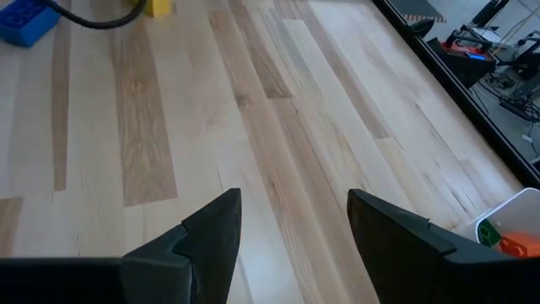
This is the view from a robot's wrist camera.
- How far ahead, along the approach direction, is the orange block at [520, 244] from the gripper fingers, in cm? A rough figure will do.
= 14
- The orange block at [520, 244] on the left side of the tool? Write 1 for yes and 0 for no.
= 0
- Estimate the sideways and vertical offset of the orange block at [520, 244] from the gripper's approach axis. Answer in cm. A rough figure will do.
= 25 right, then 14 down
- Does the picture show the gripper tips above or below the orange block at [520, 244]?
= above
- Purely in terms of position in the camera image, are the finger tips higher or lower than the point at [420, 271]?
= higher
